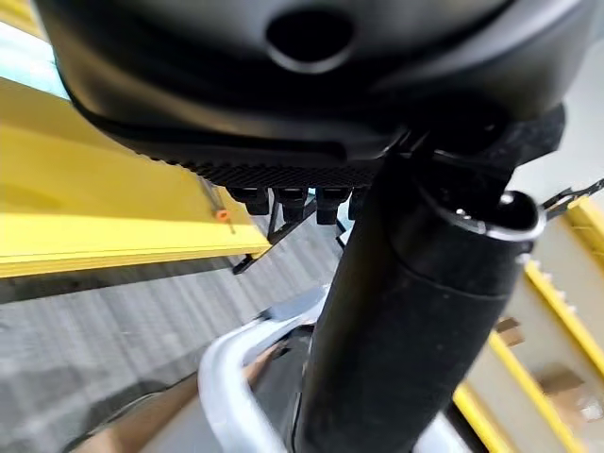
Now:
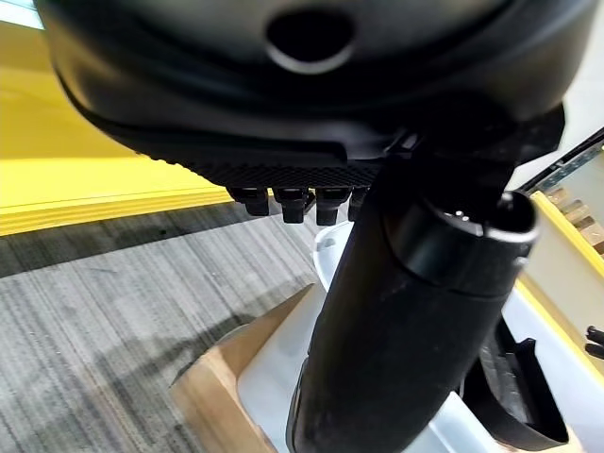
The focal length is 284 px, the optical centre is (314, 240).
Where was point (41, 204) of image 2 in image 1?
out of view
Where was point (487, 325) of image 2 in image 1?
on the gripper
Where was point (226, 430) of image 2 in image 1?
out of view
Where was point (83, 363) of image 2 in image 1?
out of view
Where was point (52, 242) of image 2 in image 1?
out of view
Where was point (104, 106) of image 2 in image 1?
on the gripper
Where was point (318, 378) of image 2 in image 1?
on the gripper
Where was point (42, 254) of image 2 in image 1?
out of view
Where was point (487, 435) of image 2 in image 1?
out of view
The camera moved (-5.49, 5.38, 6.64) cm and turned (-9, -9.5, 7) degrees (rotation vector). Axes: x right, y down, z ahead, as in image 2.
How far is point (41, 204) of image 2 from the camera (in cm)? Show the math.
Same point in image 1: out of view, so can't triangulate
Depth: about 37.1 cm
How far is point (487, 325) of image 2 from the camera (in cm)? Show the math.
Same point in image 1: it moves with the camera, so can't triangulate
Depth: about 6.7 cm
